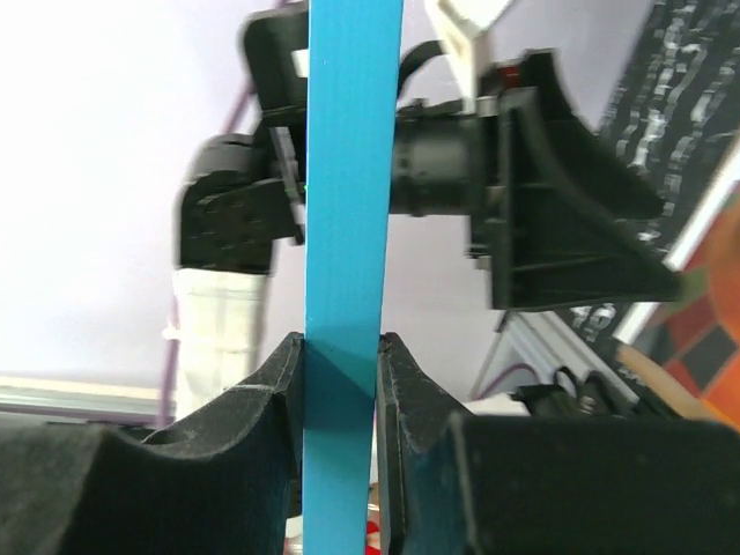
depth from camera for pixel 149,82
=> about 57.3 centimeters
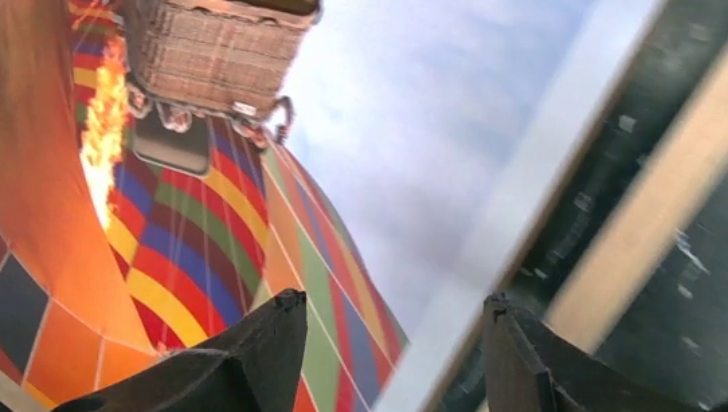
depth from camera for pixel 630,265
=> about 18.5 centimeters
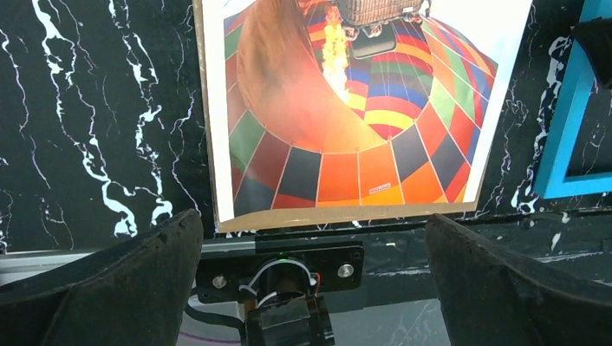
depth from camera for pixel 106,215
=> about 38.7 centimeters
